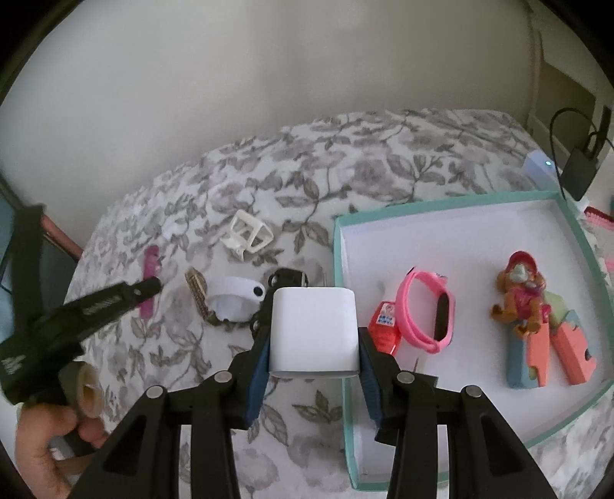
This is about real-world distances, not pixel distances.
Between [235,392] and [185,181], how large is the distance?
0.493 m

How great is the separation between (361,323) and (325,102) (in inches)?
17.25

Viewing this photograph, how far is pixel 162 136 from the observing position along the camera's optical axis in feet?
1.483

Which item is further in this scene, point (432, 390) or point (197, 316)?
point (197, 316)

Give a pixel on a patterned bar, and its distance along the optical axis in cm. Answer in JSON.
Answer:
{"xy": [198, 299], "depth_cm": 23.6}

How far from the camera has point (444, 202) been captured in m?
0.194

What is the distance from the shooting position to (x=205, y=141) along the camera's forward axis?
1.565 ft

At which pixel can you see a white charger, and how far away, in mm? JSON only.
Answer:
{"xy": [314, 332], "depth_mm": 102}

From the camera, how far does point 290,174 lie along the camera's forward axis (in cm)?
30.5

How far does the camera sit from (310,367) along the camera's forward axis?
0.307 ft

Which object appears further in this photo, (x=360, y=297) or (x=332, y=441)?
(x=360, y=297)

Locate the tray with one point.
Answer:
(576, 230)

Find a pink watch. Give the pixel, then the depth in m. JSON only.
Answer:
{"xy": [428, 311], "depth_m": 0.178}

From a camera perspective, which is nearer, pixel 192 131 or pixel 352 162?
pixel 352 162

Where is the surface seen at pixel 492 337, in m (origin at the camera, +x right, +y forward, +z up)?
(0.151, 0.148, -0.056)

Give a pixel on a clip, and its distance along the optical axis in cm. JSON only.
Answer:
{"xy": [248, 234], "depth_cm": 25.6}

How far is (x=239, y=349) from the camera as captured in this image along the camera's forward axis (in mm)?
215

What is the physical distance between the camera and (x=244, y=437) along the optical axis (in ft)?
0.558

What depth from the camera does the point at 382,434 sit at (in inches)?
4.44

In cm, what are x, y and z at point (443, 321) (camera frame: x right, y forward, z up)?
(10.0, 15.7, -3.8)

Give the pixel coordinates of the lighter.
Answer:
(150, 261)

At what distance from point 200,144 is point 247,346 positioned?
52.1 centimetres

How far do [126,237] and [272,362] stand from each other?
54.2 cm
